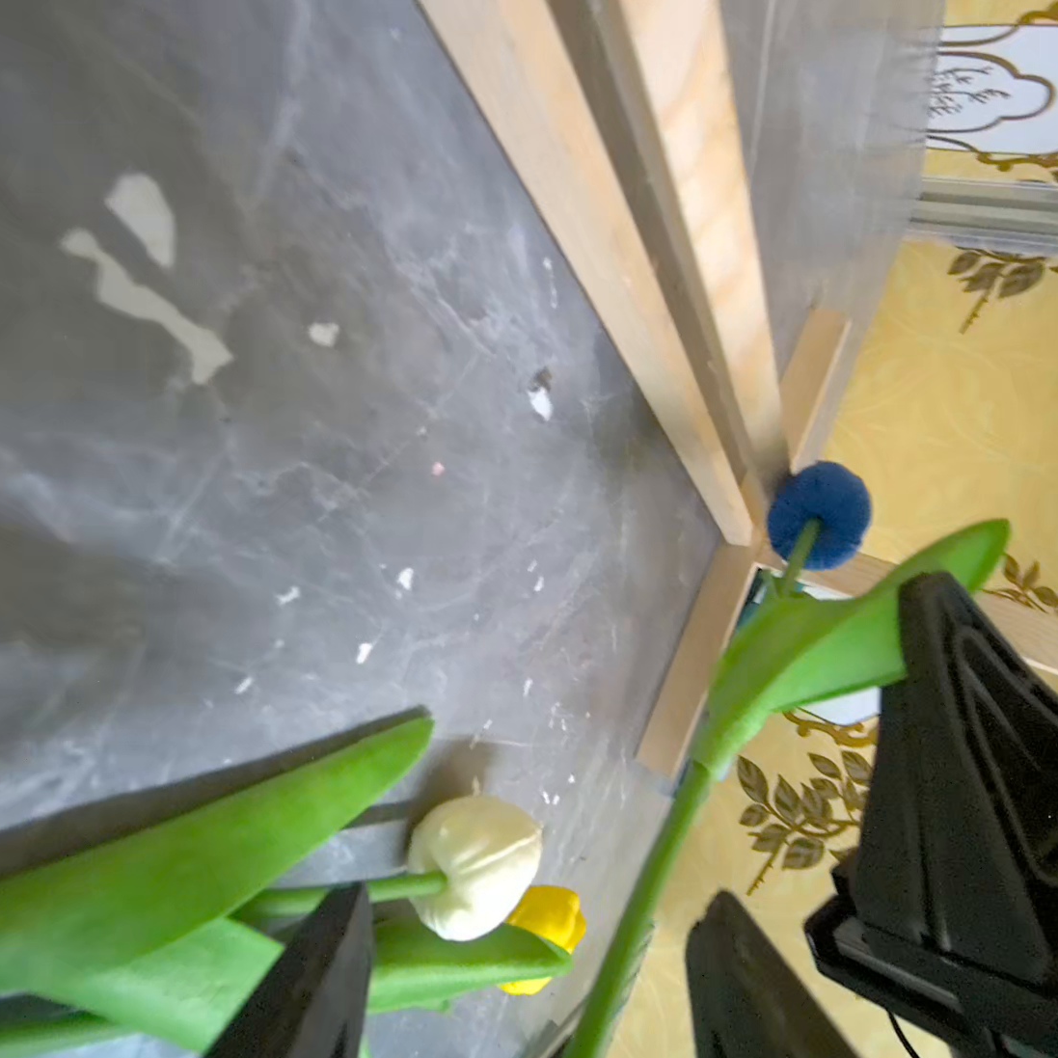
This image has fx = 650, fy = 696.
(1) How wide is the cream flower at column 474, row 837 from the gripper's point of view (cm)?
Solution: 3.3 centimetres
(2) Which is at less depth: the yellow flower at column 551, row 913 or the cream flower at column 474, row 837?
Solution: The cream flower
